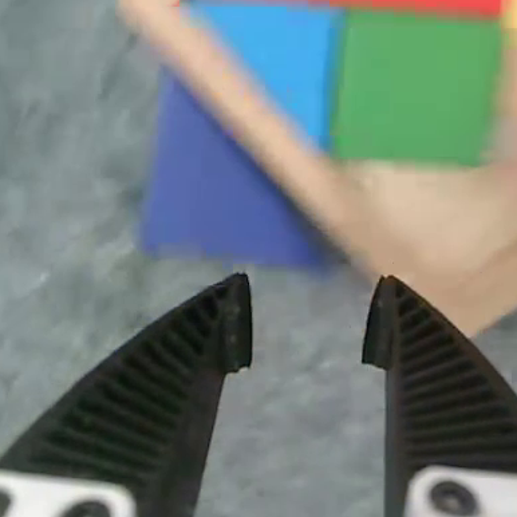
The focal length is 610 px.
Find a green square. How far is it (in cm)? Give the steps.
Position in the image: (418, 75)
Endpoints: (338, 82), (494, 95)
Size in the image = sqrt((494 - 338)**2 + (95 - 82)**2) = 157 px
Real size ~ 3.7 cm
Depth = focal length * real size / size in the image = 610 * 3.7 / 157 = 14.4 cm
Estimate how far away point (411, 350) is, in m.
0.103
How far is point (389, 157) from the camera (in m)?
0.148
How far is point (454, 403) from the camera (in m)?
0.092
